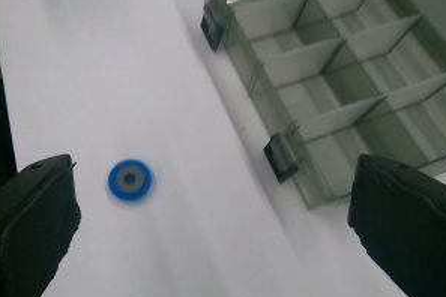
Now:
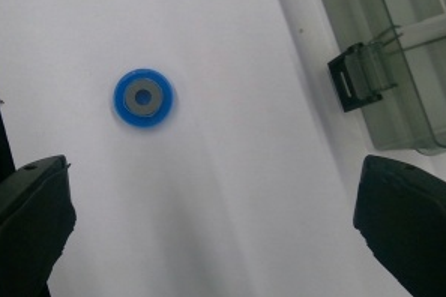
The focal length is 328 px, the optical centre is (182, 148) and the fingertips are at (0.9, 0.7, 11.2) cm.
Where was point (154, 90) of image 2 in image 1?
[137, 173]
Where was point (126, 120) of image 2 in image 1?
[117, 197]
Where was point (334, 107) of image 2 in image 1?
[272, 180]
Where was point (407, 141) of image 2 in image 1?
[321, 199]
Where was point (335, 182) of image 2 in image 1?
[281, 235]
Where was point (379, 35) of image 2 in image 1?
[287, 127]
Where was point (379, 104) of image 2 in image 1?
[299, 174]
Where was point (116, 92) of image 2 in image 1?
[110, 176]
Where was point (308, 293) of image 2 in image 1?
out of view
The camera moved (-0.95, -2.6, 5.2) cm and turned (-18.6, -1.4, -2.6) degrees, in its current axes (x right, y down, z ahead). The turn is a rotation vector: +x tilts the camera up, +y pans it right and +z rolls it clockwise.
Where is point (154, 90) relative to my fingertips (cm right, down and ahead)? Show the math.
Same point in image 1: (137, 173)
Lens distortion: small
Corrected for the turn = (137, 173) rotated by (18.6, 1.4, 2.6) degrees = (145, 63)
Disparity in y = 63 − 90 = -27 px
Pixels from centre = 63 − 148 = -85 px
Depth = (focal length × move down − pixels from centre × move ahead) ÷ disparity = (328 × (-2.6) − (-85) × 5.2) ÷ (-27) = (-852.8 − (-442)) ÷ (-27) = -410.8 ÷ (-27) = 15.2 cm
Right of the camera = (x − centre x) × depth ÷ focal length = (154 − 182) × 15.2 ÷ 328 = -1.3 cm
Down from the camera = (y − centre y) × depth ÷ focal length = (90 − 148) × 15.2 ÷ 328 = -2.7 cm
From the fingertips = (right, down, depth) − fingertips = (-1.3, -2.7, 15.2) − (0.9, 0.7, 11.2) = (-2.2, -3.4, 4.0) cm
Would the fingertips close on that exact spot? no
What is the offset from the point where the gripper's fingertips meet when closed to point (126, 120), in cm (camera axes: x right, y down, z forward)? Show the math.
Same point in image 1: (117, 197)
Lens distortion: small
Corrected for the turn = (117, 197) rotated by (18.6, 1.4, 2.6) degrees = (125, 87)
Disparity in y = 87 − 120 = -33 px
Pixels from centre = 87 − 148 = -61 px
Depth = (focal length × move down − pixels from centre × move ahead) ÷ disparity = (328 × (-2.6) − (-61) × 5.2) ÷ (-33) = (-852.8 − (-317.2)) ÷ (-33) = -535.6 ÷ (-33) = 16.2 cm
Right of the camera = (x − centre x) × depth ÷ focal length = (126 − 182) × 16.2 ÷ 328 = -2.8 cm
Down from the camera = (y − centre y) × depth ÷ focal length = (120 − 148) × 16.2 ÷ 328 = -1.4 cm
From the fingertips = (right, down, depth) − fingertips = (-2.8, -1.4, 16.2) − (0.9, 0.7, 11.2) = (-3.7, -2.1, 5.0) cm
Would the fingertips close on that exact spot? no
